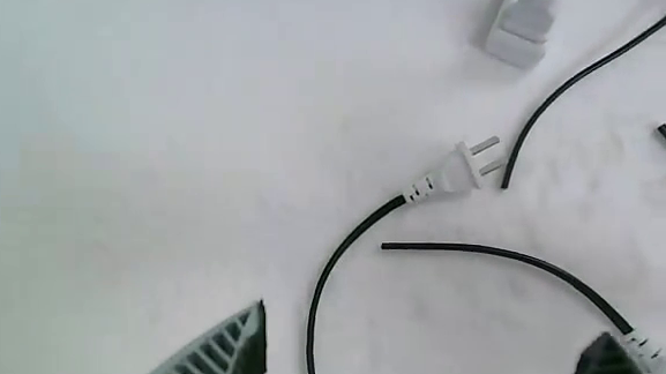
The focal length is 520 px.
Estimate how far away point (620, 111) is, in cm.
26.4
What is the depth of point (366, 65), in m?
0.282
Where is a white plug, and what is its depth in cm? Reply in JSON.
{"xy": [462, 170], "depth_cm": 26.5}
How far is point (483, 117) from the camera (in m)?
0.272
